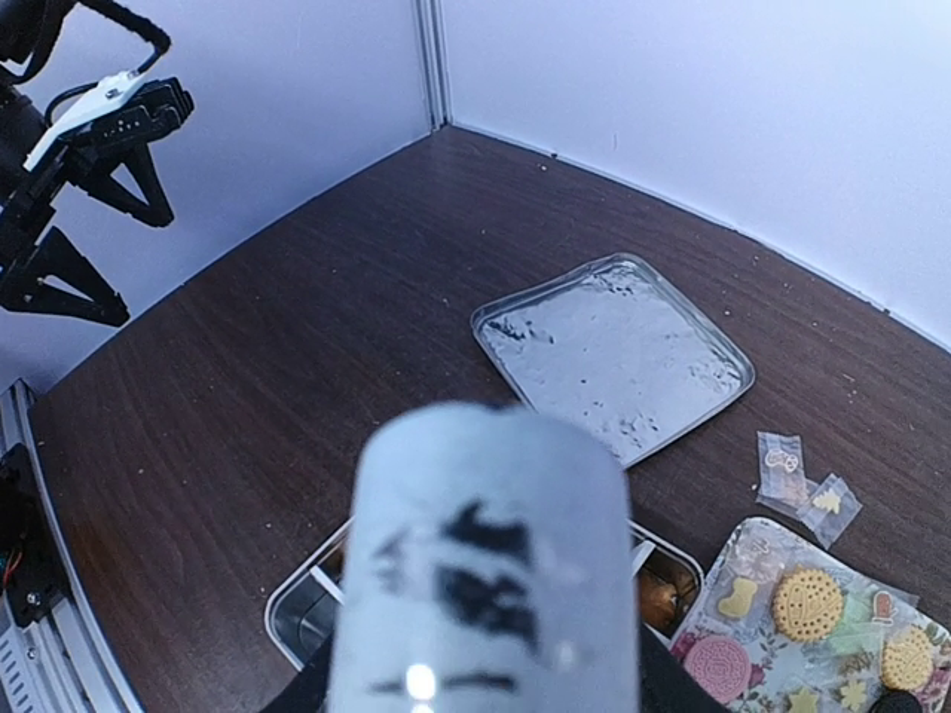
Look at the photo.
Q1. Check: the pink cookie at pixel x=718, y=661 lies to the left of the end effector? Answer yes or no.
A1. no

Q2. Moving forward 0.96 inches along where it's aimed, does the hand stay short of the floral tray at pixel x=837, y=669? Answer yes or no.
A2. yes

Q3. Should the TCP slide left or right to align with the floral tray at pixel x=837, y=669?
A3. Looks like right.

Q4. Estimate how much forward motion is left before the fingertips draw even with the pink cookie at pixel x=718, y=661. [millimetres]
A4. About 84 millimetres along the axis.

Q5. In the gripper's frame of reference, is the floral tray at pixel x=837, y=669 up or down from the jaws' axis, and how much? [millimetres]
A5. The up/down offset of the floral tray at pixel x=837, y=669 from the tool axis, in the gripper frame, is 185 millimetres down.

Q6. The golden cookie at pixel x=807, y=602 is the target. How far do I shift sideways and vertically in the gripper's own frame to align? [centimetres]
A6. The sideways and vertical offset from the gripper's axis to the golden cookie at pixel x=807, y=602 is 20 centimetres right and 15 centimetres down.

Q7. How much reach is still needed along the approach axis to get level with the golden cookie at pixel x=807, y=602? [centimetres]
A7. Something like 10 centimetres.

